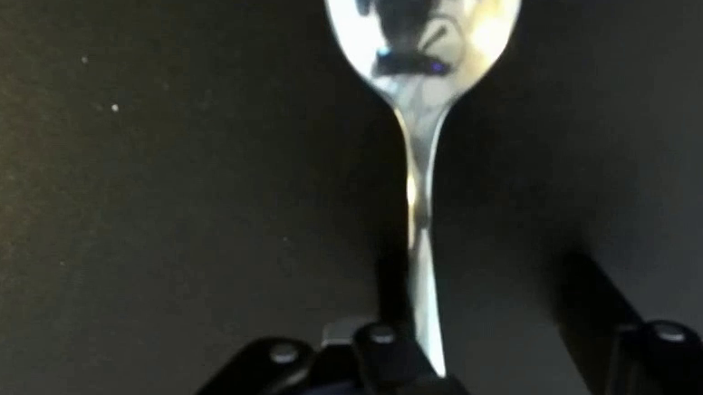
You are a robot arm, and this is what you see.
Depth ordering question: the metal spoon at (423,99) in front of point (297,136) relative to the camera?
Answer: yes
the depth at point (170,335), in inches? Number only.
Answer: 7.2
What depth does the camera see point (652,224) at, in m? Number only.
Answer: 0.160
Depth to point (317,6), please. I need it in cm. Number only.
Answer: 15.1
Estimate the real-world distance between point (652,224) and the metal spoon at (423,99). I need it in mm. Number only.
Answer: 67
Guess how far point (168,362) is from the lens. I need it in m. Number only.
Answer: 0.186
